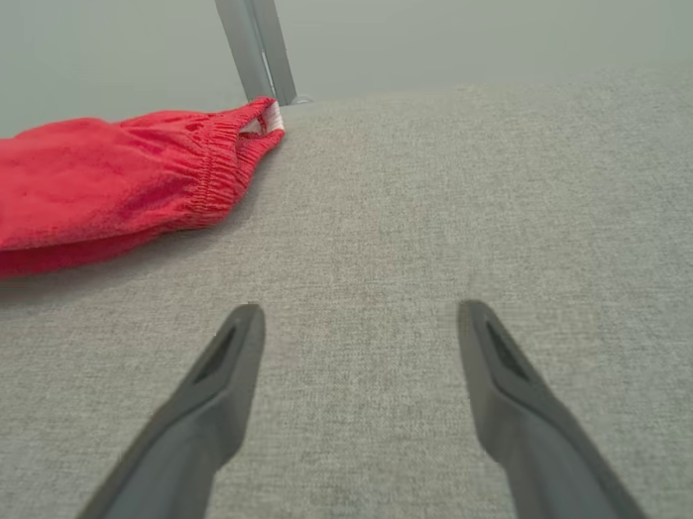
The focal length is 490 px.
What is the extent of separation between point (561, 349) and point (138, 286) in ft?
0.577

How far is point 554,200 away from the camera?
223 millimetres

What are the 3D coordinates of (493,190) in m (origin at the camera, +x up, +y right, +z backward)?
(0.033, 0.070, -0.234)

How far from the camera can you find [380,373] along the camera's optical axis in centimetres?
16.6

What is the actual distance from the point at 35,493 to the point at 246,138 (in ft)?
0.647

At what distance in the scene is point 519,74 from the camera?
2.173 feet

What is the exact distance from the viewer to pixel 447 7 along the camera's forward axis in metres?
0.619

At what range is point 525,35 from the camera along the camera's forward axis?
0.631 meters

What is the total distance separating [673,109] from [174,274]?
28.3 cm

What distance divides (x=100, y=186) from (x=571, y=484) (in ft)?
0.685

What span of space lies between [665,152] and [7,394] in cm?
31.3

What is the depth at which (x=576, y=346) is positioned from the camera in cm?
16.3

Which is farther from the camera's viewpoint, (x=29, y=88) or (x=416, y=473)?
(x=29, y=88)

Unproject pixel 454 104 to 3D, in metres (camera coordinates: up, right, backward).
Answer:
(0.103, 0.072, -0.328)

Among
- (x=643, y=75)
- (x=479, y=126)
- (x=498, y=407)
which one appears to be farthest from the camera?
(x=643, y=75)

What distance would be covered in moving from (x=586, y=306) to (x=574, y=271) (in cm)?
1.8

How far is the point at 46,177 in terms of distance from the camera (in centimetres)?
21.2

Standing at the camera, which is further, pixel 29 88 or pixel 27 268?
pixel 29 88

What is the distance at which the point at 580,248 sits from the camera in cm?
19.7

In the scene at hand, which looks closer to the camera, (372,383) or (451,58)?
(372,383)

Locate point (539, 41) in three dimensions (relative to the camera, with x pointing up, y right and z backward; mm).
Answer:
(280, 248, -634)

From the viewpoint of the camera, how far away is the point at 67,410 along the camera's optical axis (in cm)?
17.5

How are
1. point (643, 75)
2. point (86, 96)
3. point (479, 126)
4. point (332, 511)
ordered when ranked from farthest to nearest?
point (86, 96) > point (643, 75) > point (479, 126) > point (332, 511)
